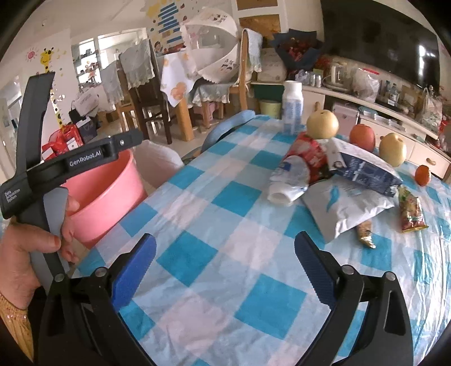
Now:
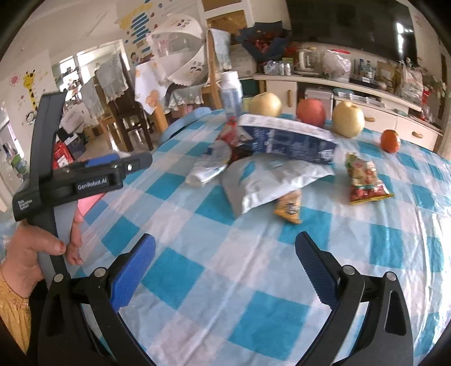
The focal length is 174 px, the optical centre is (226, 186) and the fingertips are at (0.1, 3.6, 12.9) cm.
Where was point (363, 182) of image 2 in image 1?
[412, 215]
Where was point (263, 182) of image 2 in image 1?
[350, 209]
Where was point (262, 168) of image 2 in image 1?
[345, 194]
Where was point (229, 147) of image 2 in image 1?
[307, 165]
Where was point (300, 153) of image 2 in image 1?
[376, 185]
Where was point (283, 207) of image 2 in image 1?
[364, 234]
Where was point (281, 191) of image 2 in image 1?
[363, 219]
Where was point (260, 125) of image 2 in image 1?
[354, 155]
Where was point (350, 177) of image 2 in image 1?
[401, 208]
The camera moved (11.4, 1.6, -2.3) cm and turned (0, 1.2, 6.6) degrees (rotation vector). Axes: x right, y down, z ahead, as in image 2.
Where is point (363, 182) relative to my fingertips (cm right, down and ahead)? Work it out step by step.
Same point in image 1: (412, 215)
Lens distortion: too large to triangulate
Depth by eye ≈ 17.5 cm
Right of the camera ≈ 17.8 cm
Down from the camera ≈ -0.5 cm
From the fingertips = (right, down, depth) − fingertips = (17.8, -0.5, 17.5) − (0.1, 3.6, 12.9) = (17.7, -4.1, 4.6) cm
Between the fingers? no
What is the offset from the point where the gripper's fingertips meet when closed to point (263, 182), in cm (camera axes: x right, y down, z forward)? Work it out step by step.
Same point in image 1: (350, 209)
Lens distortion: too large to triangulate
Depth by eye ≈ 20.7 cm
Right of the camera = (x − centre x) × depth ÷ focal length = (263 − 226) × 20.7 ÷ 174 = 4.4 cm
Down from the camera = (y − centre y) × depth ÷ focal length = (182 − 186) × 20.7 ÷ 174 = -0.5 cm
From the fingertips = (right, down, depth) − fingertips = (4.4, -0.5, 20.7) − (0.1, 3.6, 12.9) = (4.3, -4.1, 7.8) cm
Between the fingers? no
